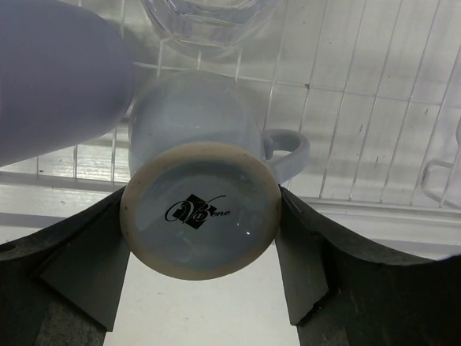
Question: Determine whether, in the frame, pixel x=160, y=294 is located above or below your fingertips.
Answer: below

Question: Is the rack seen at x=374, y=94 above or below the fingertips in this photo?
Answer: above

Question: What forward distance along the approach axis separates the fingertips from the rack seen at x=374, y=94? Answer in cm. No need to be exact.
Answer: approx. 13 cm

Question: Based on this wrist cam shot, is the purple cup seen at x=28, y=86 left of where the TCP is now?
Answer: yes

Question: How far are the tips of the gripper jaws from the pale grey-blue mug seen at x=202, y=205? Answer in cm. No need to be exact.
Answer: approx. 3 cm

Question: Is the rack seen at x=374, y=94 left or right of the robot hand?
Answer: right

